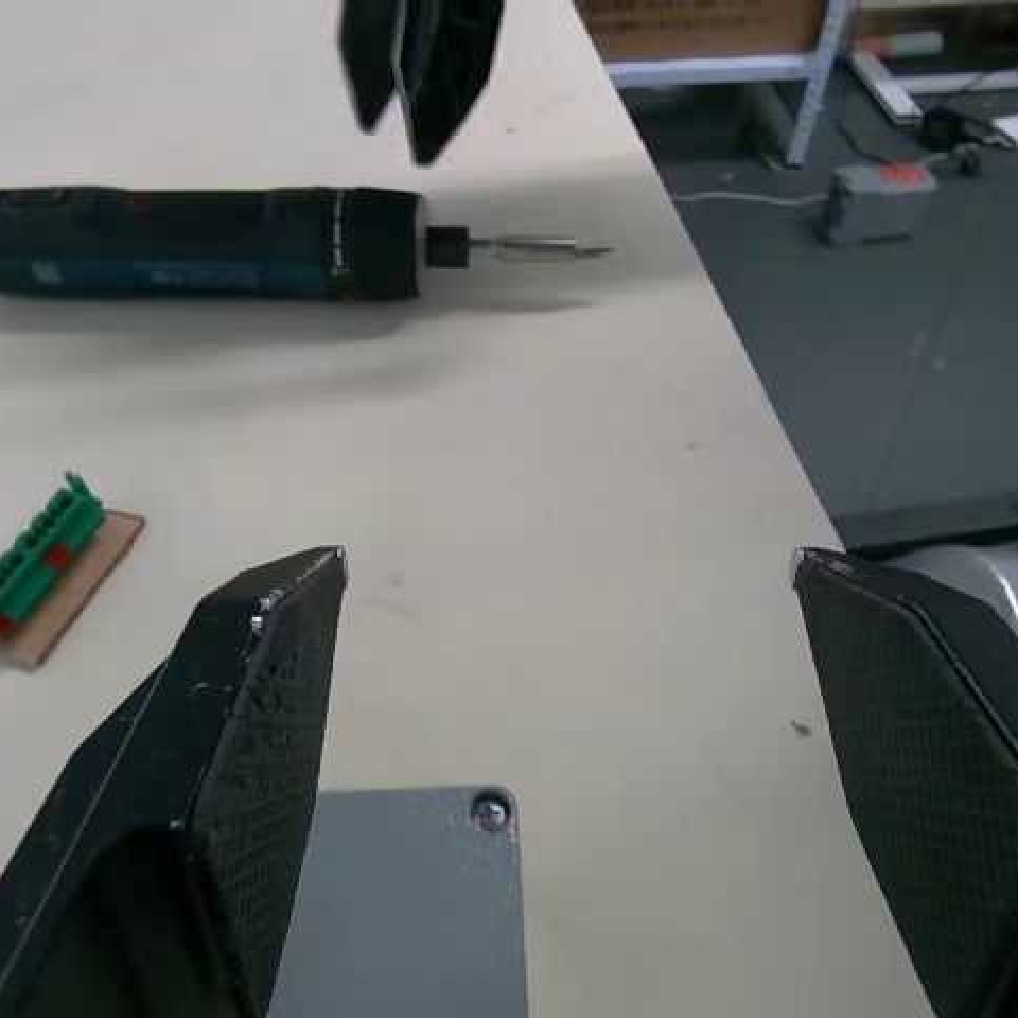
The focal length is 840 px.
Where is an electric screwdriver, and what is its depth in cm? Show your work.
Location: (62, 242)
Edge pixels: (272, 294), (274, 188)
Apparent size = √((274 − 272)² + (294 − 188)²) = 106 px
Physical size ≈ 3.5 cm
Distance = focal length × physical size ÷ apparent size = 840 × 3.5 ÷ 106 = 27.7 cm
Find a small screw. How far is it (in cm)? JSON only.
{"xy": [493, 815], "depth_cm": 13.8}
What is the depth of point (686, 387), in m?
0.290
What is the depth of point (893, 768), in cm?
7.7
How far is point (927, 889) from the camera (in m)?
0.071
